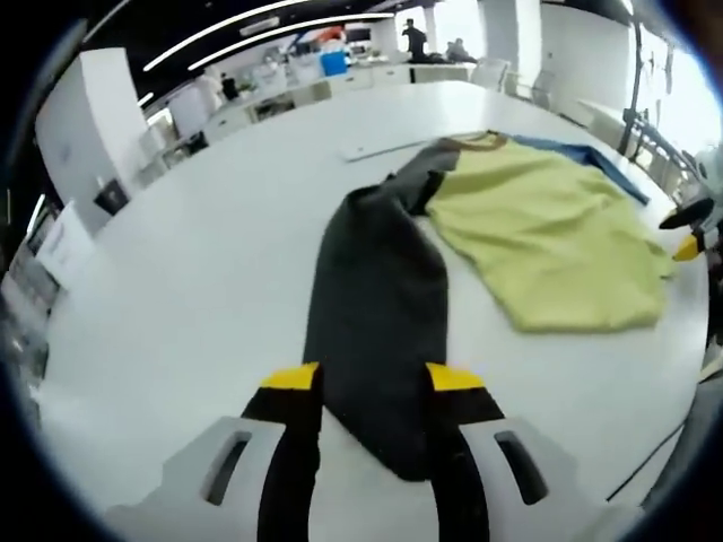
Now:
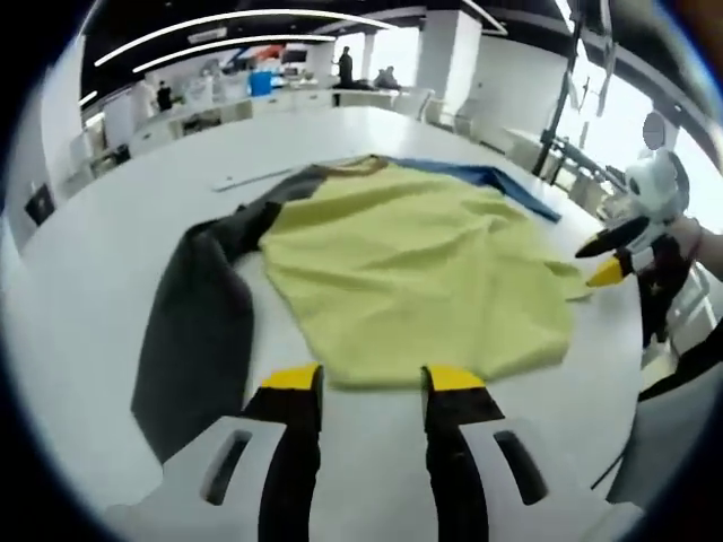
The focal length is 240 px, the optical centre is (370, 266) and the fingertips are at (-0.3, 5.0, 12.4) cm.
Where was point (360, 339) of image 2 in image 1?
[533, 292]
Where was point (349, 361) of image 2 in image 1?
[527, 309]
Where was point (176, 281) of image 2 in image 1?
[344, 243]
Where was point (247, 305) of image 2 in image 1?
[437, 262]
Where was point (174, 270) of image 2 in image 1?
[339, 232]
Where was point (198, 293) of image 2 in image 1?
[373, 253]
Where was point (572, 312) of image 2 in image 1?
[663, 287]
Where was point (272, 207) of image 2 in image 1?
[435, 175]
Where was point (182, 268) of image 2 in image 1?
[349, 230]
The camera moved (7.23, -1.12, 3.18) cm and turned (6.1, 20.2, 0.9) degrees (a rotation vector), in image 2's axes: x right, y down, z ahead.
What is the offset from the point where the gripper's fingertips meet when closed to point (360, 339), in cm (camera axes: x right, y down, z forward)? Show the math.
Same point in image 1: (533, 292)
Lens distortion: too large to triangulate
Estimated depth ≈ 15.4 cm
Right of the camera = (x - centre x) × depth / focal length = (360 - 370) × 15.4 / 240 = -0.6 cm
Down from the camera = (y - centre y) × depth / focal length = (339 - 266) × 15.4 / 240 = 4.7 cm
Offset = (right, down, depth) - fingertips = (-0.6, 4.7, 15.4) - (-0.3, 5.0, 12.4) = (-0.3, -0.3, 3.0) cm
Would closing now pinch that exact spot? no
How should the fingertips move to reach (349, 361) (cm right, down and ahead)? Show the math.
Same point in image 1: (527, 309)
Lens distortion: too large to triangulate
Estimated depth ≈ 14.2 cm
Right of the camera ≈ -1.3 cm
Down from the camera ≈ 5.9 cm
Offset = (right, down, depth) - fingertips = (-1.3, 5.9, 14.2) - (-0.3, 5.0, 12.4) = (-1.0, 0.9, 1.8) cm
Would closing now pinch that exact spot? no
